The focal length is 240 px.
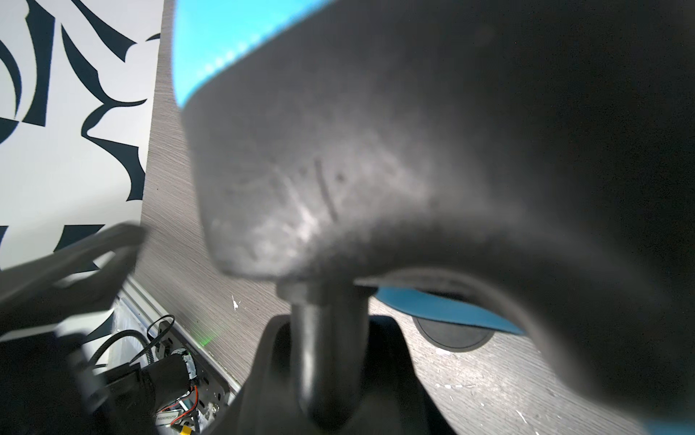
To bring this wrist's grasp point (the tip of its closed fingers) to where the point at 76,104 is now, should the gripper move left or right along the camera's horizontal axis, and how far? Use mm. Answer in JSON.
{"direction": "left", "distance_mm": 466}

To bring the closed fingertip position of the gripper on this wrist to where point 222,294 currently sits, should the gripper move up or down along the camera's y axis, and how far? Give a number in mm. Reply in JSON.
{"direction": "down", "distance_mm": 63}

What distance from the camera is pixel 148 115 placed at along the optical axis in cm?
52.8

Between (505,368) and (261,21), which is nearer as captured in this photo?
(261,21)

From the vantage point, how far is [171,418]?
0.395 meters

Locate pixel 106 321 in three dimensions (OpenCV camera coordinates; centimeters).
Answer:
(-56.0, 23.8, 59.9)

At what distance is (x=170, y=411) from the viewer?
0.400 metres

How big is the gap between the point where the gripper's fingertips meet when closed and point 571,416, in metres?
0.204

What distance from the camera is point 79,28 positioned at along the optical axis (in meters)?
0.417

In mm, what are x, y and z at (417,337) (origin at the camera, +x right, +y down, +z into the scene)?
(77, 105, 228)

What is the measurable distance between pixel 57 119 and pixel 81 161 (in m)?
0.074

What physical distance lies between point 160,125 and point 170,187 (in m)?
0.126

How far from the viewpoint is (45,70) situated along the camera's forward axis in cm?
40.3

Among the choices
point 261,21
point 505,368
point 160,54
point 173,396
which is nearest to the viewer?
point 261,21

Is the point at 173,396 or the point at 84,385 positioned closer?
the point at 84,385

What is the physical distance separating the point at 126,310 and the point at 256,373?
71.1cm

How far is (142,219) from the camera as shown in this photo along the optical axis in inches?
21.20

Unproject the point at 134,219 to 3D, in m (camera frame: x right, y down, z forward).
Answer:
(-0.468, 0.003, 0.572)

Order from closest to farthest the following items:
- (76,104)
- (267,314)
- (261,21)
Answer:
(261,21)
(267,314)
(76,104)

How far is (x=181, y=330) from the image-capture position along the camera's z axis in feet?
1.480

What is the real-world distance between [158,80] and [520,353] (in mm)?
684

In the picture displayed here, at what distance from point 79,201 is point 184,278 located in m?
0.277

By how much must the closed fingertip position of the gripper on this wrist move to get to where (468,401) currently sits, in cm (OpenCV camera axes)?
(11.5, 9.5, 11.3)

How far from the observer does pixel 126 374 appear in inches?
12.68

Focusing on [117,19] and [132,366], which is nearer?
[132,366]

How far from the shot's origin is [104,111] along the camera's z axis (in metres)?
0.473

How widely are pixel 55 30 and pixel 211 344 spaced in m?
0.547
